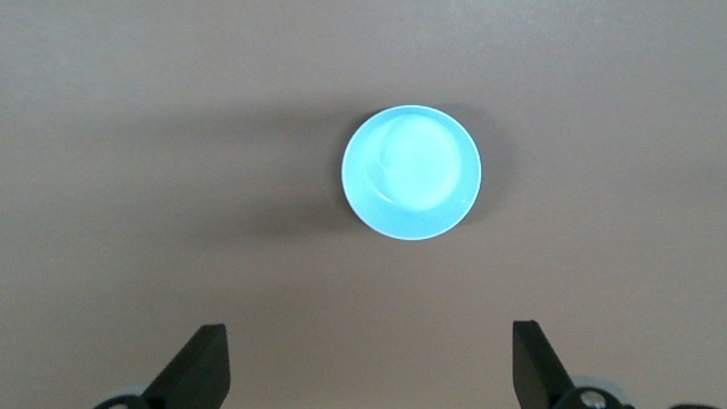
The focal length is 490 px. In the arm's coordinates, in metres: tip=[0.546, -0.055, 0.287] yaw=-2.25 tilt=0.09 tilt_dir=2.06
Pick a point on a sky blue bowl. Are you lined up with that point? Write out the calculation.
Sky blue bowl: pixel (412, 160)
Going straight down, the gripper lands at: (399, 156)
Offset right in the picture ≈ 0.012 m
Offset up in the picture ≈ -0.003 m
Picture right, in the arm's axes = (cos(yaw), sin(yaw)) = (cos(-2.25), sin(-2.25)) = (-0.628, -0.778)
Picture up, in the arm's axes = (-sin(yaw), cos(yaw)) = (0.778, -0.628)
Move = offset right × picture right + offset up × picture up = 0.012 × (-0.628, -0.778) + (-0.003) × (0.778, -0.628) = (-0.010, -0.007) m
Target = tip + move = (0.546, -0.055) + (-0.010, -0.007) = (0.536, -0.062) m
Length of the move = √((-0.010)² + (-0.007)²) = 0.012 m
Lined up (within 0.02 m)? 0.012 < 0.02, so yes
